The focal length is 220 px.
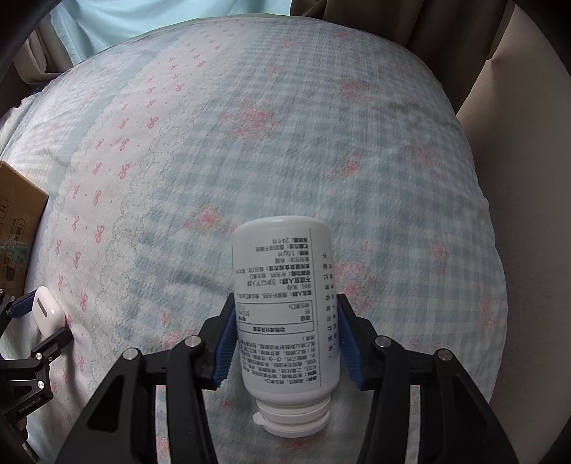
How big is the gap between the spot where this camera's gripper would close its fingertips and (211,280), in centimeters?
4.9

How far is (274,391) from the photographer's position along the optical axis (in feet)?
0.242

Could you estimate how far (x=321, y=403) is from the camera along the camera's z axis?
78mm

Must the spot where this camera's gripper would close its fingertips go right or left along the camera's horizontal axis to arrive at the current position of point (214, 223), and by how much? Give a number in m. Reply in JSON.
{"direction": "left", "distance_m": 0.048}

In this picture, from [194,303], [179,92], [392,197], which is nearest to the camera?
[194,303]

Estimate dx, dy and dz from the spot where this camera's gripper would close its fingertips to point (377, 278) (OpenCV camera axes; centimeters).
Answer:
(5.8, -1.5, 0.2)

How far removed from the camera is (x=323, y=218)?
0.468ft

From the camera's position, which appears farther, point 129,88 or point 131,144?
point 129,88

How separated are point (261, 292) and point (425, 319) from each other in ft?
0.397

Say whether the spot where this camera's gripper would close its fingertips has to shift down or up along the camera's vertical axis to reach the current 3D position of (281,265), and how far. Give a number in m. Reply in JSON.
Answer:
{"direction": "up", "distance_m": 0.028}

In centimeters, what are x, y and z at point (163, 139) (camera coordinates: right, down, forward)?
(-11.2, -9.6, 16.2)

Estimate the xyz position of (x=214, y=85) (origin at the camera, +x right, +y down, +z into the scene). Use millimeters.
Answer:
(-78, -174, 184)

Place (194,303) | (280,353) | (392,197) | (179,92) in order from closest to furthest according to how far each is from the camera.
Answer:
(280,353) < (194,303) < (392,197) < (179,92)

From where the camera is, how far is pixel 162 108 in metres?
0.174

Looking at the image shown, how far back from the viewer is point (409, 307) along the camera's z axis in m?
0.126

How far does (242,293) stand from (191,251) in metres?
0.067

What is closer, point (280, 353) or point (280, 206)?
point (280, 353)

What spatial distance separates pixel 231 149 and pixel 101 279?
0.493ft

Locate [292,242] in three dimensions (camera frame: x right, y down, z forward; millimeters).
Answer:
(2, 0, 84)

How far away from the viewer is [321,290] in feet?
0.278

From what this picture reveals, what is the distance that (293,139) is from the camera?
16.2cm

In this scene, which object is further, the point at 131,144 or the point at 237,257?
the point at 131,144

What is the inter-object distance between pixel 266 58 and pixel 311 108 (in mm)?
125

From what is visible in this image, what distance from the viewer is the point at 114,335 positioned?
0.116m

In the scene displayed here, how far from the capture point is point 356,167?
0.156 meters

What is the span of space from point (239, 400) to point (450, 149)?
1.031 ft

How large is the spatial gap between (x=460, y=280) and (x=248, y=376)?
17.0 cm
